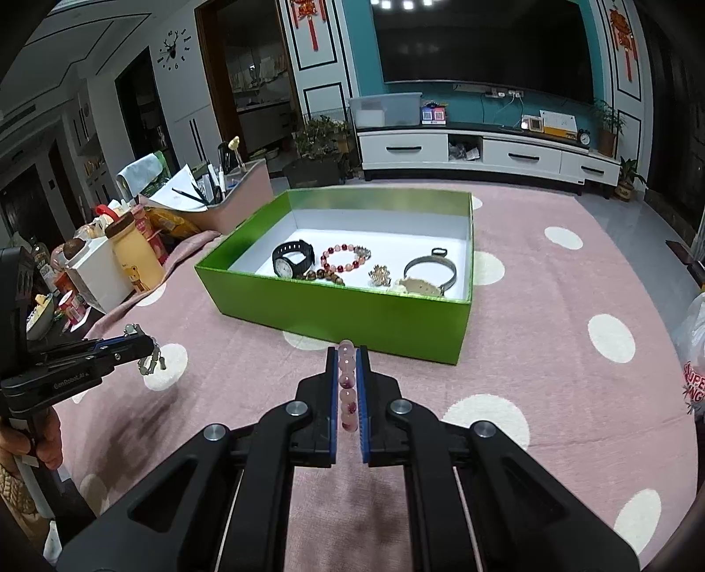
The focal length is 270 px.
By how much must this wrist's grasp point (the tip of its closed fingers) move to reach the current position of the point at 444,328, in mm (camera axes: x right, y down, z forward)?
(68, -5, 56)

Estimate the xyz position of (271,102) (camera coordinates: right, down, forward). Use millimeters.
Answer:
(-1057, -2495, 2965)

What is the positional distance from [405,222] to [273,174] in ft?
8.486

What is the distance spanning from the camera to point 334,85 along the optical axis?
1.661 m

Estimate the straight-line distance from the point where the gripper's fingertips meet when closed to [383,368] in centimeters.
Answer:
10.3

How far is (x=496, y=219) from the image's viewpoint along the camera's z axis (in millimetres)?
380

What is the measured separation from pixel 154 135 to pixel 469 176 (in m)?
4.246

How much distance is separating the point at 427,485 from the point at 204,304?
1.170ft

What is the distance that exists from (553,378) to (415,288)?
0.160 metres

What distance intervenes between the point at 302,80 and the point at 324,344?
2238mm

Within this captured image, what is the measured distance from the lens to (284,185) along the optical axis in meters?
2.118

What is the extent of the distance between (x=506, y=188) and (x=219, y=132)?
106.00 inches

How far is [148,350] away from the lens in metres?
0.180

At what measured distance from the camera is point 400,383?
0.207 metres

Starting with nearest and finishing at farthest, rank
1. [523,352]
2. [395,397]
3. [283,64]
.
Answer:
[395,397] < [523,352] < [283,64]

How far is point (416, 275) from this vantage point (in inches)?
12.00

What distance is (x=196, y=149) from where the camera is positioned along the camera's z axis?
91.61 inches

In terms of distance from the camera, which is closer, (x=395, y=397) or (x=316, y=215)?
(x=395, y=397)

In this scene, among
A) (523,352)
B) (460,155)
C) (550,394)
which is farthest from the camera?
(460,155)

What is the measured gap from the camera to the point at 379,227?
0.384m

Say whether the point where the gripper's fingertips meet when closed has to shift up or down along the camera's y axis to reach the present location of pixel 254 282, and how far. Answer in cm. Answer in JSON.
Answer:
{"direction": "up", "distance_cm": 3.9}

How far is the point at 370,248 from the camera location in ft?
1.195

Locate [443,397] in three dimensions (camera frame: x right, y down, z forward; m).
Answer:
(0.073, 0.088, 0.190)

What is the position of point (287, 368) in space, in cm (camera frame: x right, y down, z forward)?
(-5.6, 7.6, 23.6)

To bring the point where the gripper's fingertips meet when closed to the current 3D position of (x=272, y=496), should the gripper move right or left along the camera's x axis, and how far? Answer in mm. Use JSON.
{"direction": "left", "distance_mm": 17}

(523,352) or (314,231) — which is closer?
(523,352)

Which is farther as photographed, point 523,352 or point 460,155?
point 460,155
